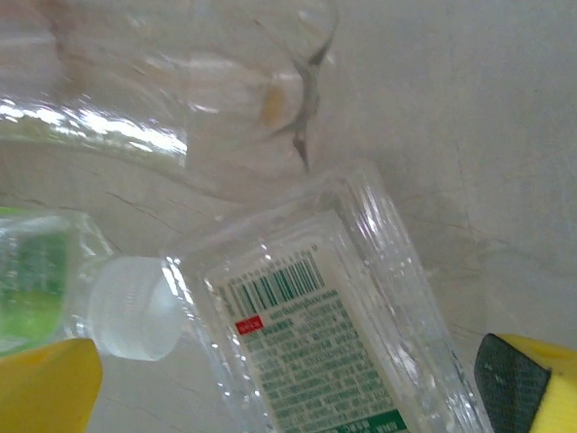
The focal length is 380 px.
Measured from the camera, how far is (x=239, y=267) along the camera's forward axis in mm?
83

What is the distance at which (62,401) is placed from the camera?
3.08 inches

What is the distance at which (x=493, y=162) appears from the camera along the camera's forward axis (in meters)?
0.13

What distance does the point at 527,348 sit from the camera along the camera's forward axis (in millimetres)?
80

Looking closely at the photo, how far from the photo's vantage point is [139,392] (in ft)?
0.53

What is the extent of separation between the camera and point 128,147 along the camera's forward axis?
0.497 ft

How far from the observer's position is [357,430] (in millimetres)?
80

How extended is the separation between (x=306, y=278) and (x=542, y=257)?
9.2cm

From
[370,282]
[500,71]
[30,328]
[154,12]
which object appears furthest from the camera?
[30,328]

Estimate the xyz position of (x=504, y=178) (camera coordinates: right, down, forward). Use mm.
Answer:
(71, -12, 126)

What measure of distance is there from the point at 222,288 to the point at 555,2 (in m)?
0.13

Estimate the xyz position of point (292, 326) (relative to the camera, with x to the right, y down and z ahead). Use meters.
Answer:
(0.001, 0.023, 0.081)

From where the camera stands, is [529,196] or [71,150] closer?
[529,196]

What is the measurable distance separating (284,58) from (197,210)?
0.214ft

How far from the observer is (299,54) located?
13.5cm

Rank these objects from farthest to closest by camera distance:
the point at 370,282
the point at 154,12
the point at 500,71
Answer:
1. the point at 154,12
2. the point at 500,71
3. the point at 370,282

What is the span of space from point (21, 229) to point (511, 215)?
0.20 m

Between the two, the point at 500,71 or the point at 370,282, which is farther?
the point at 500,71

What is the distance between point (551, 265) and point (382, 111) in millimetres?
75

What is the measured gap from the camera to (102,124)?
0.15 metres

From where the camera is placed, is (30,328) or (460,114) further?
(30,328)

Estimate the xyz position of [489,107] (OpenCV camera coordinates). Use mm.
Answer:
(66, -36, 125)

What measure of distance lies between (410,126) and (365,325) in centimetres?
7.8
